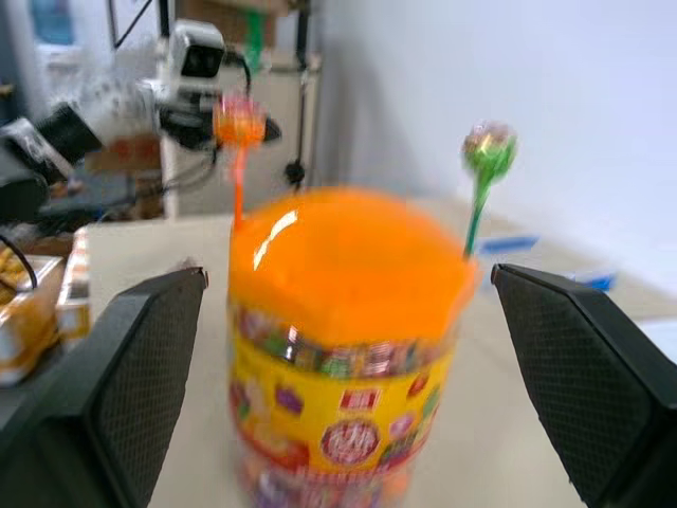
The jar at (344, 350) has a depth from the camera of 18.5 cm.
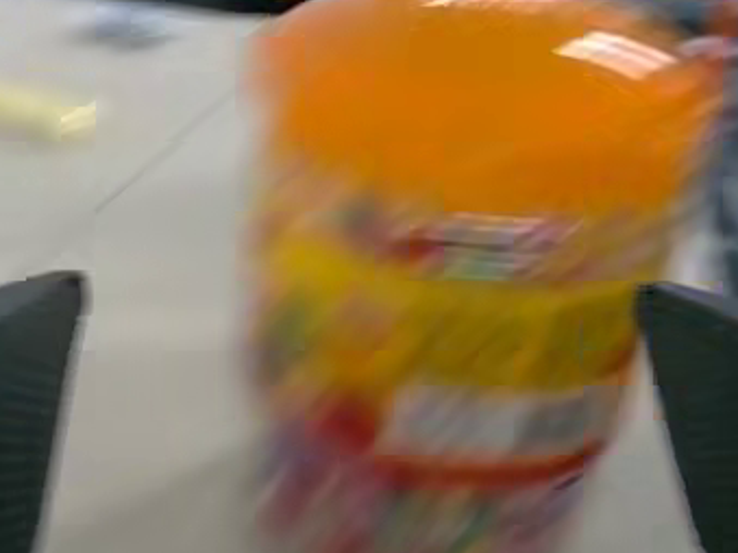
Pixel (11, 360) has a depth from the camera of 7.5 cm.
